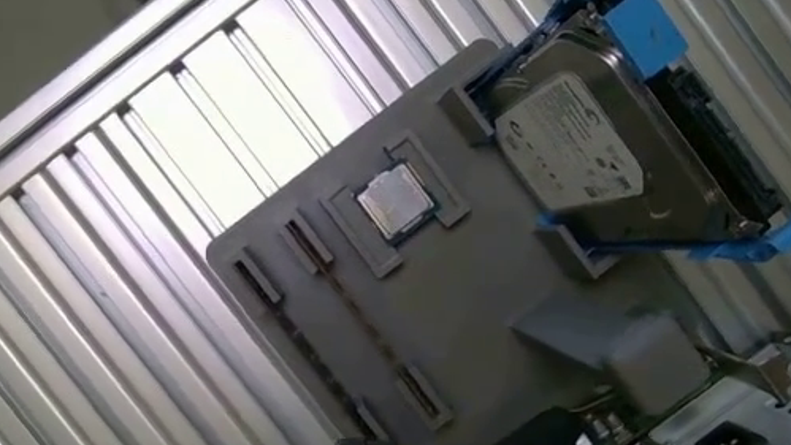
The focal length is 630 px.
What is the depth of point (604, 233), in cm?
30.8
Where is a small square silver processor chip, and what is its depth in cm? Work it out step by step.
Position in the image: (395, 200)
Opposite edges: (377, 175), (413, 227)
Apparent span = √((413 - 377)² + (227 - 175)²) = 63 px
True span ≈ 3.5 cm
Distance from the camera = focal length · true span / apparent span = 630 · 3.5 / 63 = 35.0 cm
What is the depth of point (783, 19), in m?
0.363
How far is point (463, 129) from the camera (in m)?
0.347
